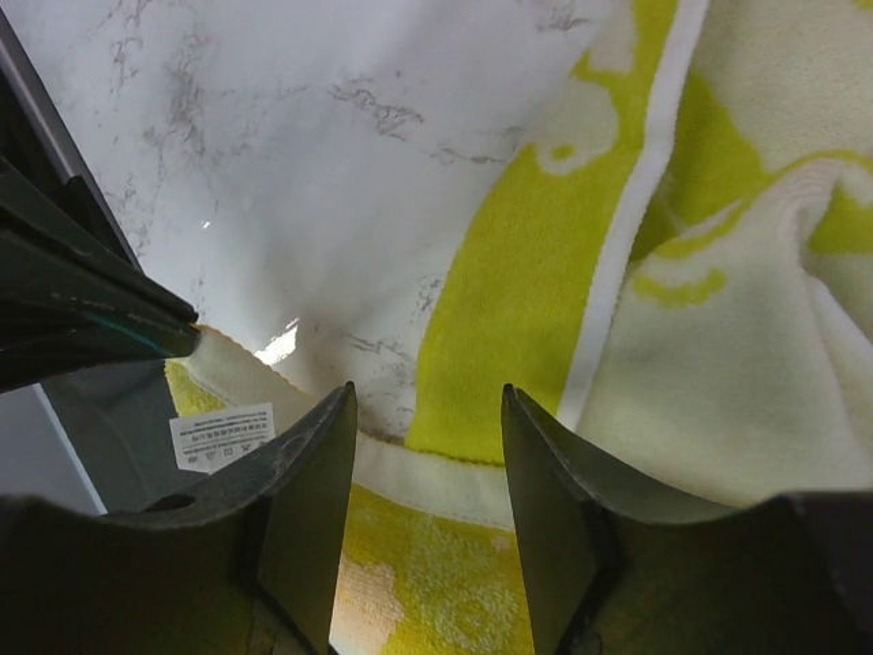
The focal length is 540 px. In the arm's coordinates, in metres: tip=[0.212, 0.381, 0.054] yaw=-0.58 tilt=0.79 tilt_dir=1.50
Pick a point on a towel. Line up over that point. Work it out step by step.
Towel: at (519, 302)
Where the gripper would land: (462, 379)
Gap right in the image ~ 0.020 m
Gap up in the image ~ 0.026 m
Image right, in the arm's axes = (cos(yaw), sin(yaw)) = (cos(-0.58), sin(-0.58)) = (0.836, -0.548)
Image up, in the arm's axes = (-sin(yaw), cos(yaw)) = (0.548, 0.836)
Move = gap right * image right + gap up * image up = 0.020 * (0.836, -0.548) + 0.026 * (0.548, 0.836) = (0.031, 0.011) m
New position = tip + move = (0.212, 0.381) + (0.031, 0.011) = (0.243, 0.392) m
Length of the move = sqrt(0.031**2 + 0.011**2) = 0.033 m
Lined up before moving (within 0.02 m)? 0.033 >= 0.02, so no
